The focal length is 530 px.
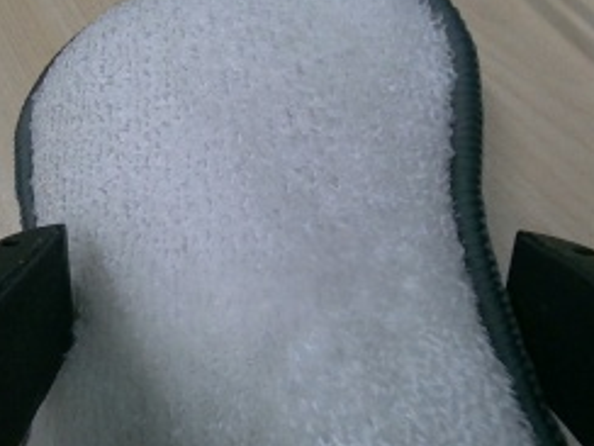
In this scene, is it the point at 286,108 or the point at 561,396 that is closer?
the point at 561,396

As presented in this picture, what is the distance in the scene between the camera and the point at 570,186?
118 millimetres

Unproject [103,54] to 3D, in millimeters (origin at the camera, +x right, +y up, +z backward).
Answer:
(-44, 38, -115)

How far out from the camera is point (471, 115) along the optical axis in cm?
10.1

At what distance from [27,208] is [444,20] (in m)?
0.090

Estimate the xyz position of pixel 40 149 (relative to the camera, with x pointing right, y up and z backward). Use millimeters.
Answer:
(-53, 15, -104)

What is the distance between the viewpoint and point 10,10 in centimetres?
13.7

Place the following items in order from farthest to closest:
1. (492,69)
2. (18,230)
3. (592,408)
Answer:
(492,69)
(18,230)
(592,408)

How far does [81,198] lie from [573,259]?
8.3cm

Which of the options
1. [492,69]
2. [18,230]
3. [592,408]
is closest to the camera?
[592,408]

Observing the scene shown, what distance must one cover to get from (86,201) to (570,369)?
8.4cm

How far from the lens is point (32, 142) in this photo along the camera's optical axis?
4.15 inches

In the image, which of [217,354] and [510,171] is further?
[510,171]

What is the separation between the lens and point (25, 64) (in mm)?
131

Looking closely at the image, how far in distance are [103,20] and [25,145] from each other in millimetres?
36

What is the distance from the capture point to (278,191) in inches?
3.79

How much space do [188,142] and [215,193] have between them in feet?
0.041

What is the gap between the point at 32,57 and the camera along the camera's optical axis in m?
0.131

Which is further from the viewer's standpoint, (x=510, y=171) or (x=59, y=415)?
(x=510, y=171)

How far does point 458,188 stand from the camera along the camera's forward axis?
95 millimetres

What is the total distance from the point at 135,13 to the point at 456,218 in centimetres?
8.6

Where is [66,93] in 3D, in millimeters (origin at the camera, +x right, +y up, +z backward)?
(-50, 28, -110)

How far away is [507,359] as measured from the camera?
0.273 ft
